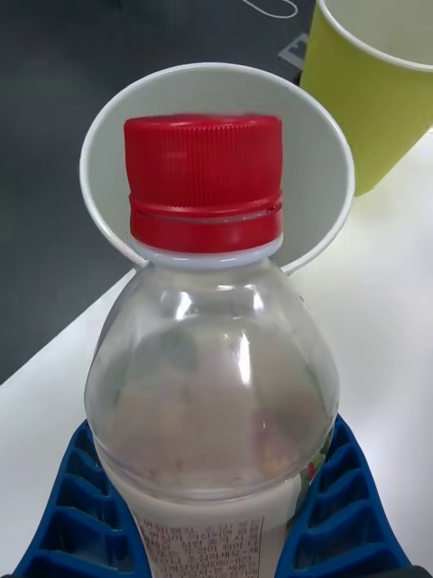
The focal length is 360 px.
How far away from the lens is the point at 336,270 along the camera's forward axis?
0.499 m

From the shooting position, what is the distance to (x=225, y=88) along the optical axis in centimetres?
32.0

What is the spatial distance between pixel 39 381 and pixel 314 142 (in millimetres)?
402

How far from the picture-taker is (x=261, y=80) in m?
0.307

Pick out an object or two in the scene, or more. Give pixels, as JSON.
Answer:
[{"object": "ridged red screw cap", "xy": [204, 177]}]

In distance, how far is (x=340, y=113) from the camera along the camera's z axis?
15.79 inches

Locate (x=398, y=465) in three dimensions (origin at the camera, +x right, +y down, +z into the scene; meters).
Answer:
(0.213, 0.203, 0.409)

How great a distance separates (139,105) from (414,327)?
1.404ft

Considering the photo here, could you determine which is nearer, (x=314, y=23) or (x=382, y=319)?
(x=314, y=23)

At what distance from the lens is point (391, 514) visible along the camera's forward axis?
390 mm

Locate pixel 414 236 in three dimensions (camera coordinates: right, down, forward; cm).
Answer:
(29.8, -8.2, 52.6)

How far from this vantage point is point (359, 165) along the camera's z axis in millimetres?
468

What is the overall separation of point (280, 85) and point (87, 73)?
1.586m

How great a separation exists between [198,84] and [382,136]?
0.231 meters

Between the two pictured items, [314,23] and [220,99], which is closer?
[220,99]

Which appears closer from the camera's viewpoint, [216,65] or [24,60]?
[216,65]

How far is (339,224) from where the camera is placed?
0.253m

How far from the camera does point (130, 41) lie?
159.9cm
